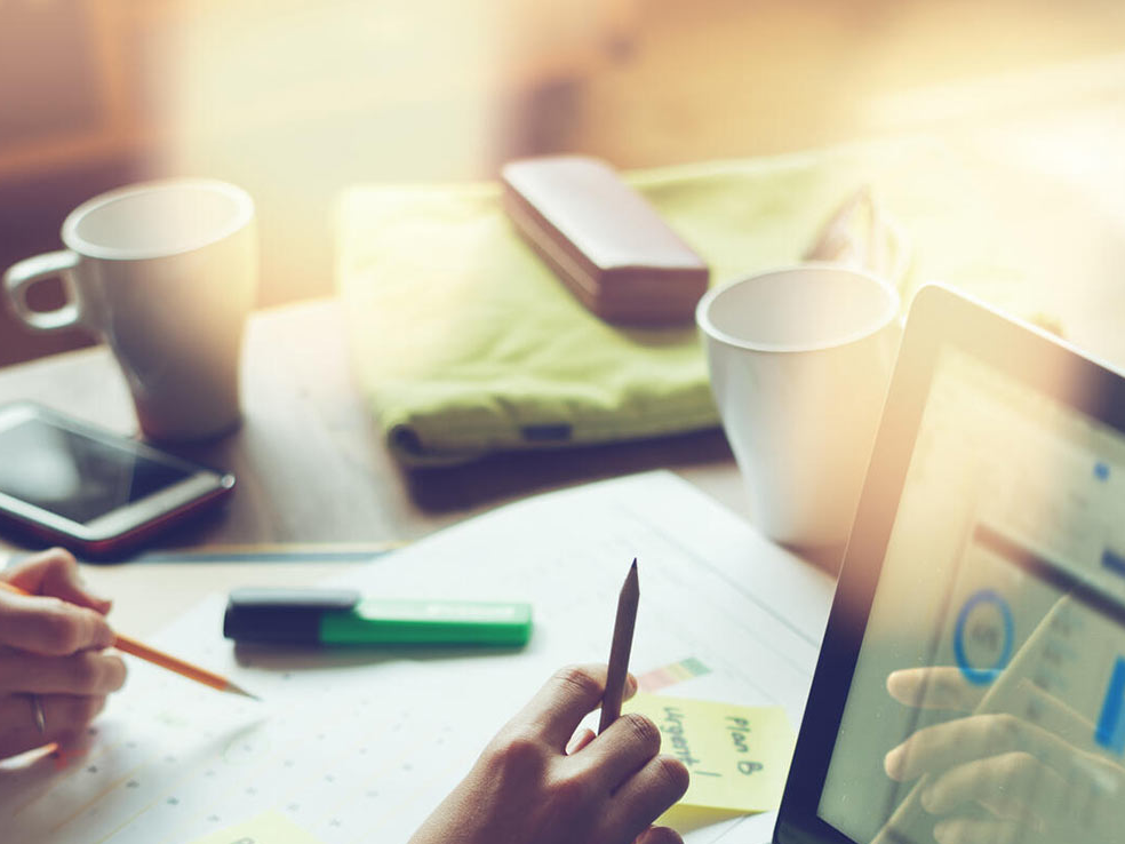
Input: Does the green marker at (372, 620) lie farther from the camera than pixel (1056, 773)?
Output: yes
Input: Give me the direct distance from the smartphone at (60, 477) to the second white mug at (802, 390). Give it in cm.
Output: approximately 31.1 cm
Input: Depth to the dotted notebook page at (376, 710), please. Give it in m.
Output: approximately 0.763 m
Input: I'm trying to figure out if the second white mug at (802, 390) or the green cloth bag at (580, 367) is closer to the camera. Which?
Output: the second white mug
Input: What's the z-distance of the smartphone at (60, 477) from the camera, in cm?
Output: approximately 89.7 cm
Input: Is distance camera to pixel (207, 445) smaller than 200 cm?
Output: yes
